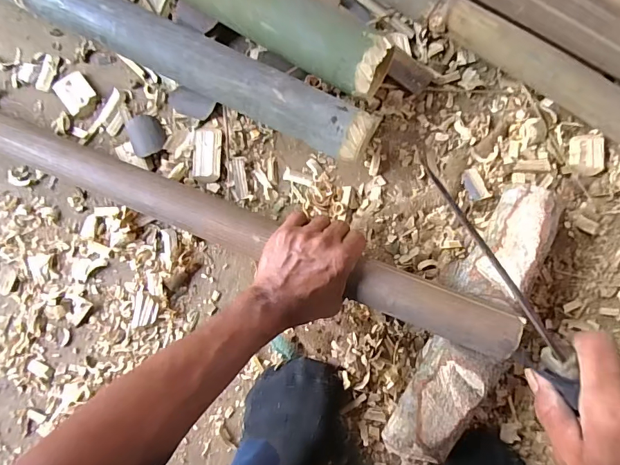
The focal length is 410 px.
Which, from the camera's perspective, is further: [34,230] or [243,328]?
[34,230]

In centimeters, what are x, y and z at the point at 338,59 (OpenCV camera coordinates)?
(3.1, -18.9, 47.6)

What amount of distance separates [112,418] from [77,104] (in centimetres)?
44.9

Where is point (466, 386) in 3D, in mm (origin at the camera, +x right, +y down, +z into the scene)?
(170, 169, 428)

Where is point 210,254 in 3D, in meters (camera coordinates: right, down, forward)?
(-0.130, 0.033, 0.533)

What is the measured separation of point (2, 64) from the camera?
23.22 inches

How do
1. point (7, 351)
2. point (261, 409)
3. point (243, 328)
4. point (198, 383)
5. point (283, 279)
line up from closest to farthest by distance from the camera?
point (198, 383), point (243, 328), point (283, 279), point (261, 409), point (7, 351)

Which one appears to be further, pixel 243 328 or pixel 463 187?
pixel 463 187

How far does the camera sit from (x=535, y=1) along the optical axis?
1.624ft

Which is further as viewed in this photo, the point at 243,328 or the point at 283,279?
the point at 283,279

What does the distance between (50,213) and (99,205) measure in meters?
0.070

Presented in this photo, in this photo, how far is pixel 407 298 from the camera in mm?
419

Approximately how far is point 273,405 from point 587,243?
42.4cm

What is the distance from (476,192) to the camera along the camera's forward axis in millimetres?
506

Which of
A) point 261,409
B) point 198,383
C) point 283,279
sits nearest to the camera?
point 198,383

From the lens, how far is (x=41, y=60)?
1.931ft

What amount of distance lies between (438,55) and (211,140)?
31.4 cm

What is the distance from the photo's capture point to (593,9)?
47.8 cm

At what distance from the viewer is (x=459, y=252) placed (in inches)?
19.64

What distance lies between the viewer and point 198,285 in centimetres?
52.6

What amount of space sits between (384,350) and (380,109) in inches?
11.97

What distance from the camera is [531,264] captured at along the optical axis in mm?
438

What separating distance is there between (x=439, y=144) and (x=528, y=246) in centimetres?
17.3
